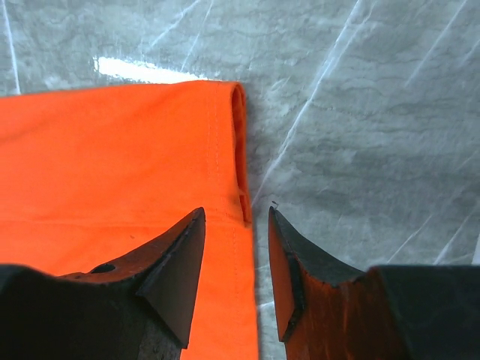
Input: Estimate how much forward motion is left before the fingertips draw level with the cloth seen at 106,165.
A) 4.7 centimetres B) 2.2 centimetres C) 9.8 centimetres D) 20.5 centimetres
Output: A
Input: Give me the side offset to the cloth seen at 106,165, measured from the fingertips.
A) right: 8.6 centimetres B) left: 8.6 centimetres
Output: B
